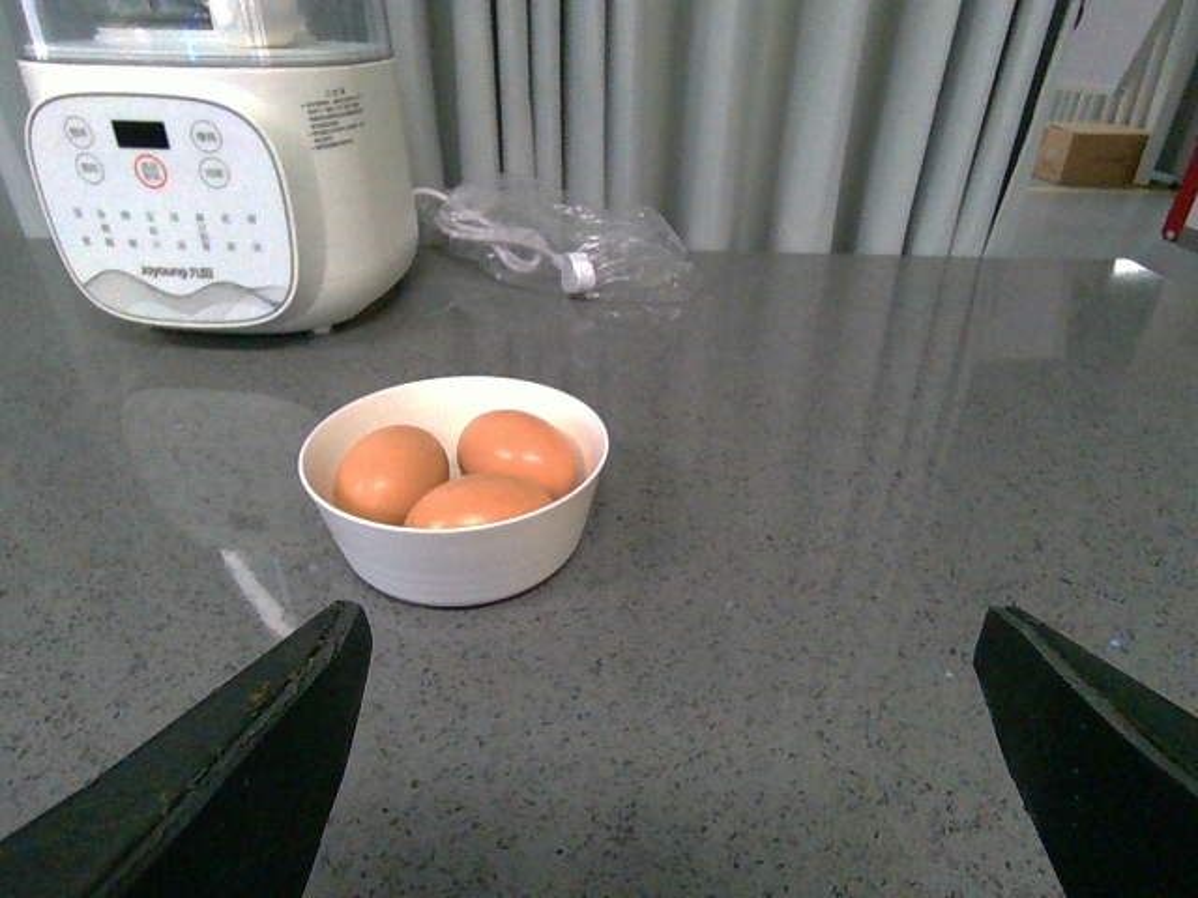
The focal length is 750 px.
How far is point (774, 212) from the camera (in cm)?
73.8
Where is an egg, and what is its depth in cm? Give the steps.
Location: (476, 500)
Endpoints: (412, 509), (544, 490)
Size in the image = √((544 − 412)² + (509 − 490)²) = 133 px
Real size ≈ 4.8 cm
Distance = focal length × real size ÷ size in the image = 750 × 4.8 ÷ 133 = 27.1 cm
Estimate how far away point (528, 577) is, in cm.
27.5
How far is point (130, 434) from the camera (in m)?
0.392
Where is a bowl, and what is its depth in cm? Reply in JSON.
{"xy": [468, 565], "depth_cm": 25.5}
